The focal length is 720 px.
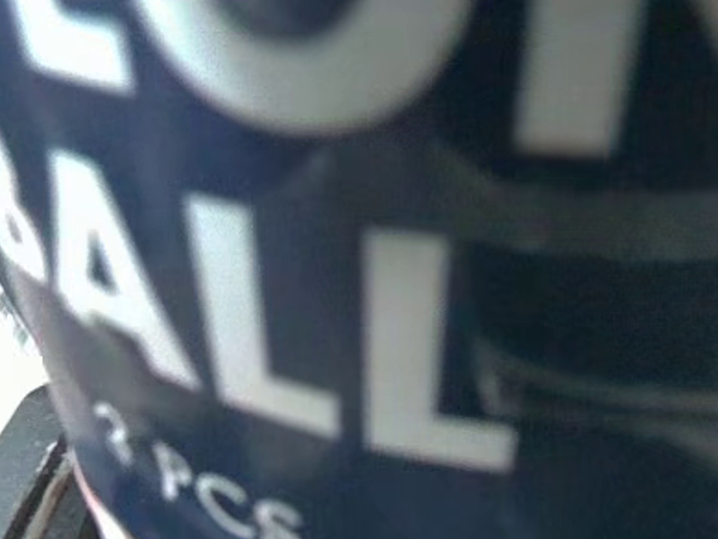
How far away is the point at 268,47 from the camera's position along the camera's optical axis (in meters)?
0.043

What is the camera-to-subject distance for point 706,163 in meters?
0.041

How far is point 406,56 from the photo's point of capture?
0.041 m

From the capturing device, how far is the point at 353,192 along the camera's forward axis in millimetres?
45

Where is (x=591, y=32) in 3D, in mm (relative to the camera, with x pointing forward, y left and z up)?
(40, -13, 13)

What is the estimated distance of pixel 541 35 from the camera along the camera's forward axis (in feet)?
0.131

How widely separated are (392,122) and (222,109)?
1.1 centimetres

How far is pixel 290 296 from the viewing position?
0.049m

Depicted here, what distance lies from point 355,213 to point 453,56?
0.011 m

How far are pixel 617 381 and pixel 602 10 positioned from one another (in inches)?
0.91

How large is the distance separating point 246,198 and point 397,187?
0.033 ft

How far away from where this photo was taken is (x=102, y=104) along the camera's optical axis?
0.047 metres

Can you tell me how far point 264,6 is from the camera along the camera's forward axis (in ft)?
0.137

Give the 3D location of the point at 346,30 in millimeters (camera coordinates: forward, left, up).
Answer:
(41, 1, 14)

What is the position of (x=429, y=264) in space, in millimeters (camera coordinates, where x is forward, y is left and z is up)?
(46, -4, 0)

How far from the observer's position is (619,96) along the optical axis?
41 millimetres

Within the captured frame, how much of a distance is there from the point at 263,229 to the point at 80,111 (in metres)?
0.014
